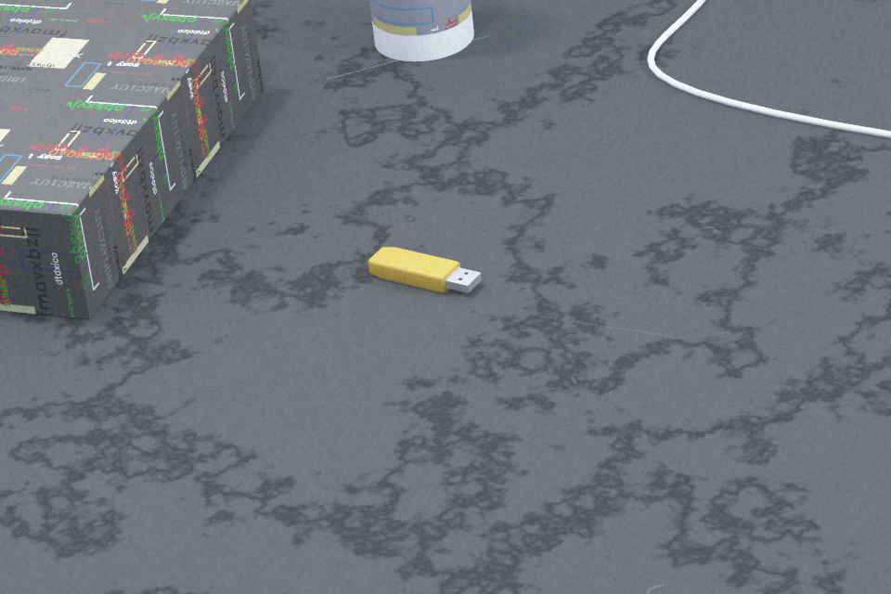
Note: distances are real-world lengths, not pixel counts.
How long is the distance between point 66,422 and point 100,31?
271 millimetres

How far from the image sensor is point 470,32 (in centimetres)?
162.1

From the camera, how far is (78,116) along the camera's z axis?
1.473 meters

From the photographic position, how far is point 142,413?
1.353 metres

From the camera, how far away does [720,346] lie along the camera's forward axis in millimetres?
1353

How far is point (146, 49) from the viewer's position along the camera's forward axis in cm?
152.6

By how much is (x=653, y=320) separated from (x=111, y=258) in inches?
10.10

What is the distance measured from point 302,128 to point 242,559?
0.361m

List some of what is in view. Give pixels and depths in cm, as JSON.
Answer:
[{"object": "plug", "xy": [422, 270], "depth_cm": 141.5}]

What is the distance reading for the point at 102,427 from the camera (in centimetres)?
134.7

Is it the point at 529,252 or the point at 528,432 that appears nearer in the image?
the point at 528,432

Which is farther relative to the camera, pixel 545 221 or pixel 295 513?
pixel 545 221

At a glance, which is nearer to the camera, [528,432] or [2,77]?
[528,432]

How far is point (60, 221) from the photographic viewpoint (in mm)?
1398

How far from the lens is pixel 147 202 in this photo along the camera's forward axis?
147.3cm

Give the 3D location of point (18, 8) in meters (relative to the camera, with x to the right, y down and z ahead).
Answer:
(-0.217, -0.147, 1.580)

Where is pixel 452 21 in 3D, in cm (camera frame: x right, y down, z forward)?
(0.4, -14.2, 160.5)

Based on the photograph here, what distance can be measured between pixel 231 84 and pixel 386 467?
0.324 meters
